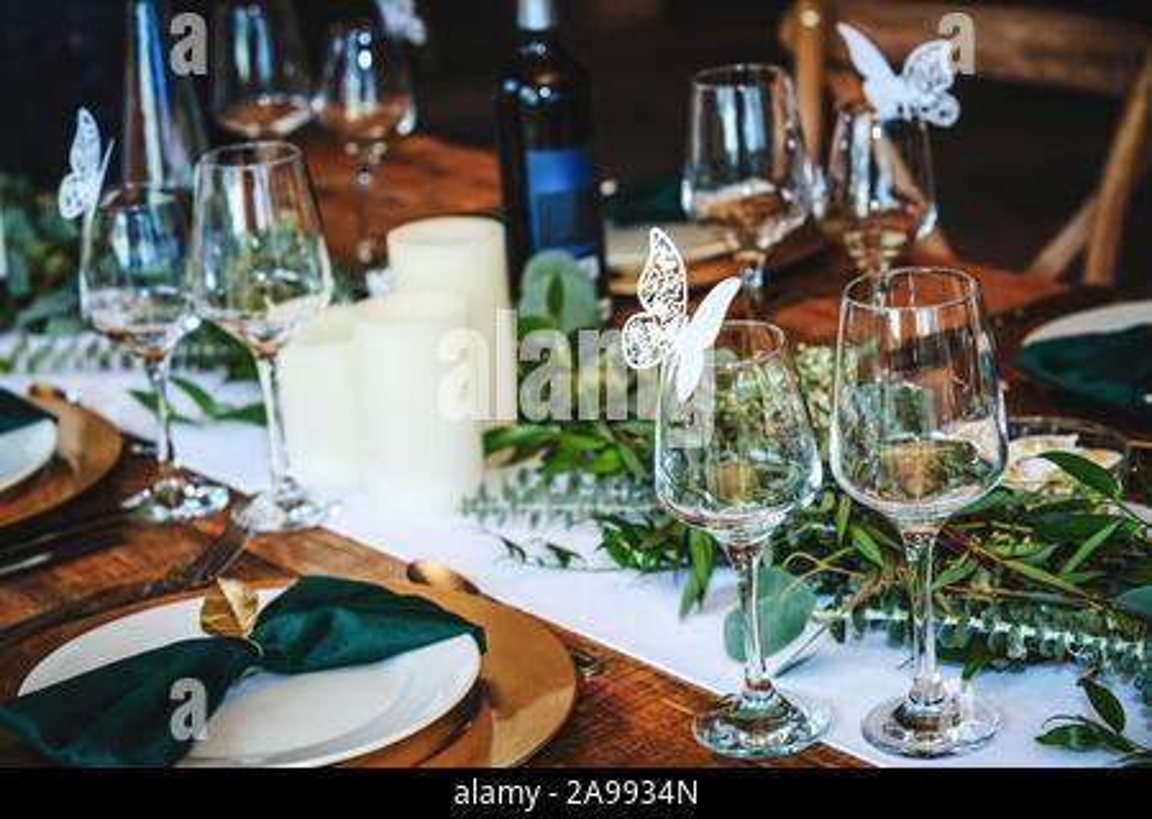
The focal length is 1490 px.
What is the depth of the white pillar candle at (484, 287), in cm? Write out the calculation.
Endpoints: (472, 216), (488, 418)
Real size ≈ 18.1 cm
Apparent size = √((488 − 472)² + (418 − 216)²) = 203 px
Distance from the camera = focal length × real size / apparent size = 1490 × 18.1 / 203 = 132.9 cm
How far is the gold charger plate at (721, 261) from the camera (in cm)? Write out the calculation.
Endpoints: (607, 259), (827, 248)
Real size ≈ 24.4 cm
Apparent size = √((827 − 607)² + (259 − 248)²) = 220 px
Distance from the camera = focal length × real size / apparent size = 1490 × 24.4 / 220 = 165.3 cm
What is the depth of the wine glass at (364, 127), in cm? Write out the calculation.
Endpoints: (402, 48), (357, 263)
Real size ≈ 29.0 cm
Apparent size = √((402 − 357)² + (263 − 48)²) = 220 px
Distance from the camera = focal length × real size / apparent size = 1490 × 29.0 / 220 = 196.4 cm
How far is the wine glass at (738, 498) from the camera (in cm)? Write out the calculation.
Endpoints: (732, 319), (746, 759)
Real size ≈ 23.6 cm
Apparent size = √((746 − 732)² + (759 − 319)²) = 440 px
Distance from the camera = focal length × real size / apparent size = 1490 × 23.6 / 440 = 79.9 cm
